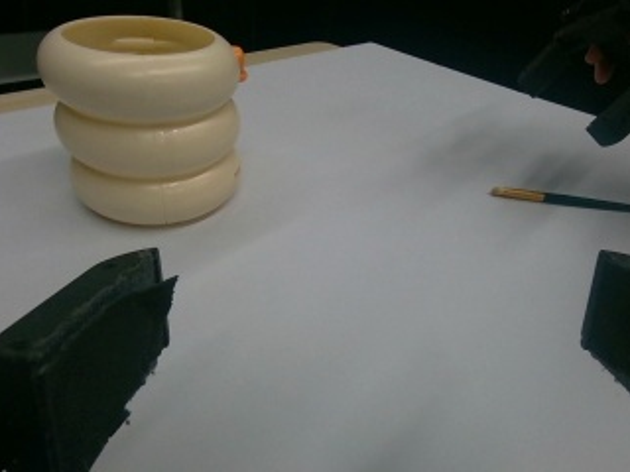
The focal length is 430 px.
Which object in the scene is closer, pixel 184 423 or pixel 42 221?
pixel 184 423

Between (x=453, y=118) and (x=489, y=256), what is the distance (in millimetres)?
233

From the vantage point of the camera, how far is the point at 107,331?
0.216 ft

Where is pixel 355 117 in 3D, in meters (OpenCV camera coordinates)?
(0.042, -0.122, 0.436)

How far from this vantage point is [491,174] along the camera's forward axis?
14.65 inches

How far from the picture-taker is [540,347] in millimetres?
225

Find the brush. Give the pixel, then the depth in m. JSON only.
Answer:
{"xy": [577, 201], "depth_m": 0.346}

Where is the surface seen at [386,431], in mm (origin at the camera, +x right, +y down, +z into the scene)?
(31, 84, 180)

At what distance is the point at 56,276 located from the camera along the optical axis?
230 millimetres

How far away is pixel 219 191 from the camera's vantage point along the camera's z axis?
0.274 meters

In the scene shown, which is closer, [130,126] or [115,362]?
[115,362]

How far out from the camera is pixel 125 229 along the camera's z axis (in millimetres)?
265

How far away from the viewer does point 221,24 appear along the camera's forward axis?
1.900m

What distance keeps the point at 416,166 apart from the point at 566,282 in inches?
6.06

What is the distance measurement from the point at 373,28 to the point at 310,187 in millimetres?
1169

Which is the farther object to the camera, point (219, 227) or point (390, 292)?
point (219, 227)

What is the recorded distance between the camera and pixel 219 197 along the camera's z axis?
10.88 inches

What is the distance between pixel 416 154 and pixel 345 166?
0.249 feet
